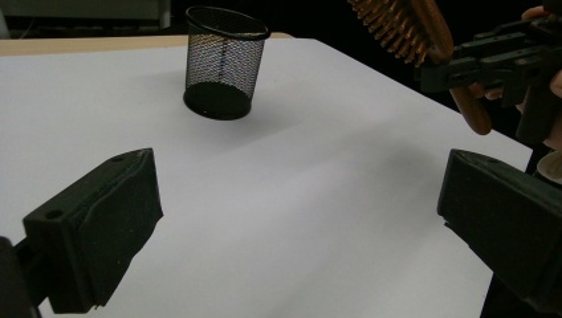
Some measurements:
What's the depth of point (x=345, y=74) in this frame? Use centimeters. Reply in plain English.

The range from the camera to point (x=345, y=74) is 56.4 cm.

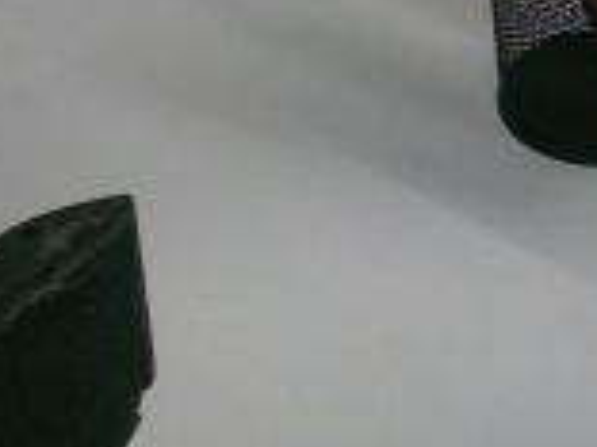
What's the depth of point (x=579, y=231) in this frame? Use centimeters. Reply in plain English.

The range from the camera to point (x=579, y=231) is 26.8 cm.

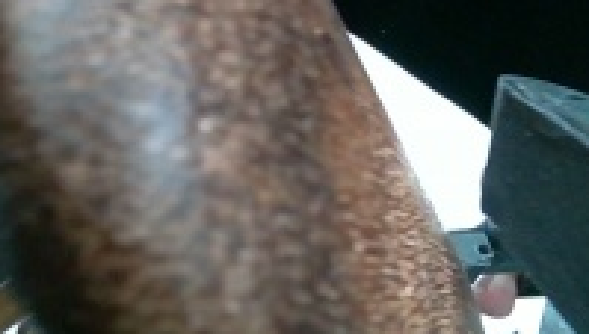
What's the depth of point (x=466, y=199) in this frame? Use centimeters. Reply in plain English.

The range from the camera to point (x=466, y=199) is 44.7 cm.

